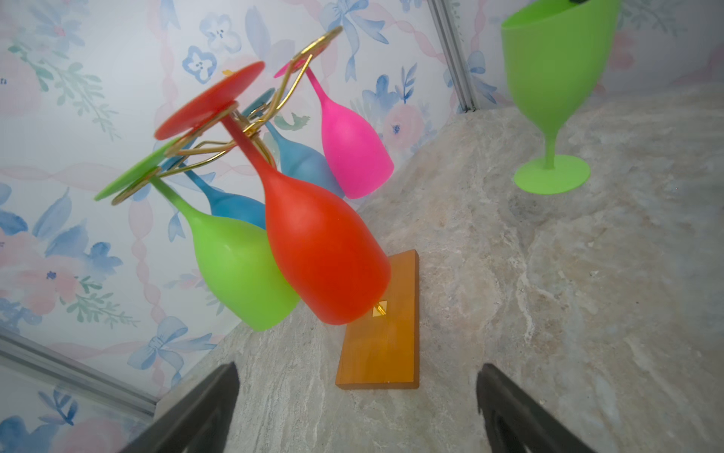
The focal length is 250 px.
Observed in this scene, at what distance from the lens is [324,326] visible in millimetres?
483

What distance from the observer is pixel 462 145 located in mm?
649

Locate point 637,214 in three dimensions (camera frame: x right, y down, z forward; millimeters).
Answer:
(349, -22, 314)

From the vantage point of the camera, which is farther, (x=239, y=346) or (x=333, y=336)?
(x=239, y=346)

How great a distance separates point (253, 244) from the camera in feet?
0.775

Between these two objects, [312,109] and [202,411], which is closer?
[202,411]

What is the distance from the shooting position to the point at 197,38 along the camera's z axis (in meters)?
0.513

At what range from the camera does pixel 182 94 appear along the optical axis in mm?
525

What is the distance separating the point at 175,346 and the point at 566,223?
0.851 m

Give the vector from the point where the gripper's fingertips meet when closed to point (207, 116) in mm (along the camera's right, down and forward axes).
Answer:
(-84, -113, 51)

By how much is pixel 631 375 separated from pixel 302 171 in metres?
0.406

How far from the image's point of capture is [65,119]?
0.462 meters

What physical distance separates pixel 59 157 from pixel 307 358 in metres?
0.574

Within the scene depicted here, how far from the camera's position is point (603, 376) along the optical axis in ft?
0.775

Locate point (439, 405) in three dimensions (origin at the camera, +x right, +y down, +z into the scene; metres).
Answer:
(0.097, 0.186, 0.293)

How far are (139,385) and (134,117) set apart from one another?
1.925 ft

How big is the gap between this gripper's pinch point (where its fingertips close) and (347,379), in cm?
29.7

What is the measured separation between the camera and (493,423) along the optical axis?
8.3 centimetres

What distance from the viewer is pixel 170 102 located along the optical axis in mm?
520

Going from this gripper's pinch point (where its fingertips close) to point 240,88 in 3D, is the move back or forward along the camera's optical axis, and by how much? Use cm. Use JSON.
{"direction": "forward", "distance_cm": 5.1}

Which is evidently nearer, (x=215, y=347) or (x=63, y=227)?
(x=63, y=227)

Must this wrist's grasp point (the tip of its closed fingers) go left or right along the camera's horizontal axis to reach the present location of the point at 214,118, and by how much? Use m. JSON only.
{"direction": "left", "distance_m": 0.080}

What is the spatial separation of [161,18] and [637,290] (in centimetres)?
82.7

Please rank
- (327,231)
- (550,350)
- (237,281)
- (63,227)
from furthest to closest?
(63,227), (550,350), (237,281), (327,231)

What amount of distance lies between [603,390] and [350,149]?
1.121 ft

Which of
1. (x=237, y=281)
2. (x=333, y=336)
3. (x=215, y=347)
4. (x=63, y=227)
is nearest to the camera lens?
(x=237, y=281)

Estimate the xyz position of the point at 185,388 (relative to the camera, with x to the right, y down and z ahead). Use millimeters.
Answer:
(-399, 339, 592)
